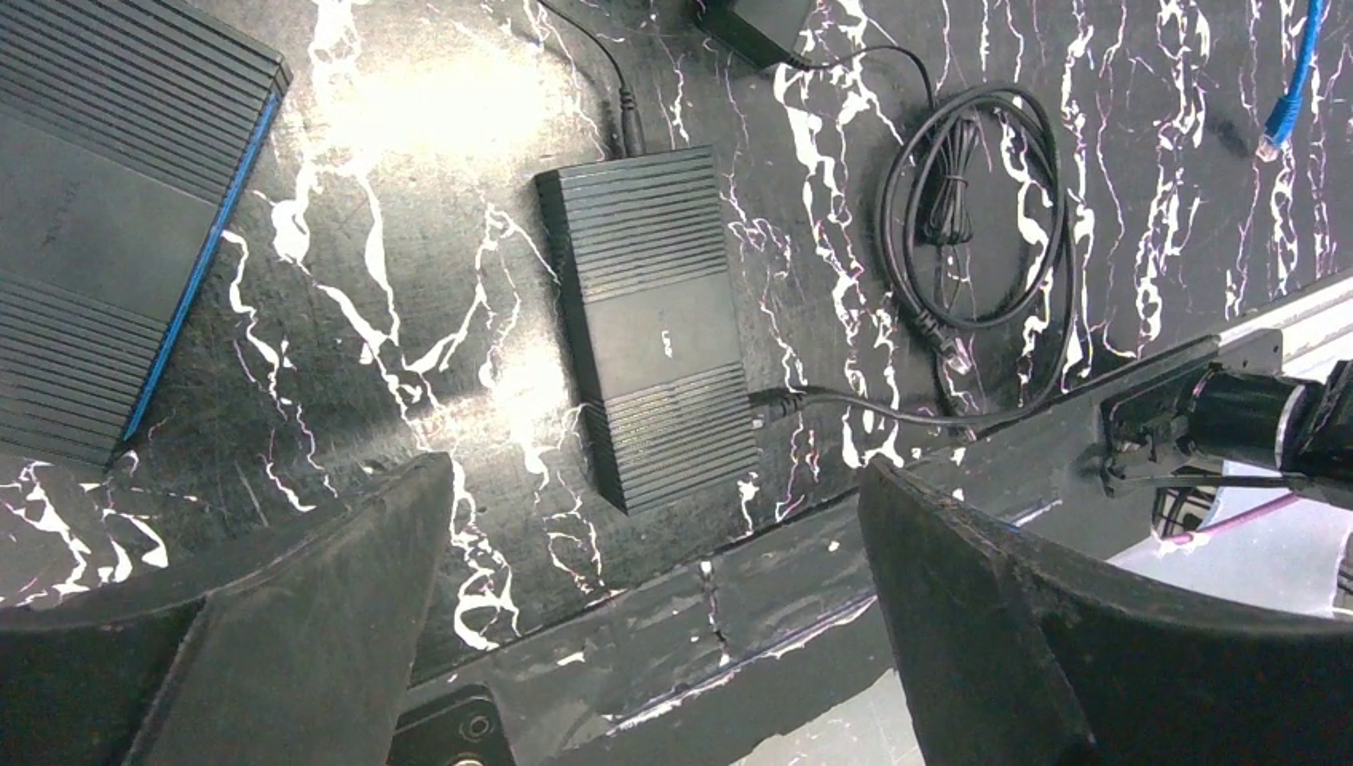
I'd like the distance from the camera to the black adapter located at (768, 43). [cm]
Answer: roughly 28.0 cm
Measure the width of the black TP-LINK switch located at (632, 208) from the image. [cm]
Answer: roughly 6.9 cm
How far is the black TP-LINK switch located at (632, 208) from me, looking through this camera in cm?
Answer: roughly 26.3 cm
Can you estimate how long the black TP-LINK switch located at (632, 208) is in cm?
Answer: roughly 13.7 cm
